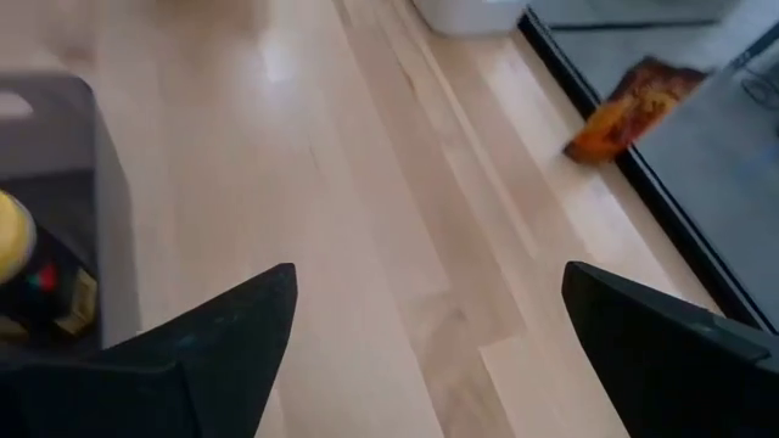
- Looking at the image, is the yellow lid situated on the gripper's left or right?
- Left!
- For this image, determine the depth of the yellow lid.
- It's roughly 15.8 centimetres from the lens.
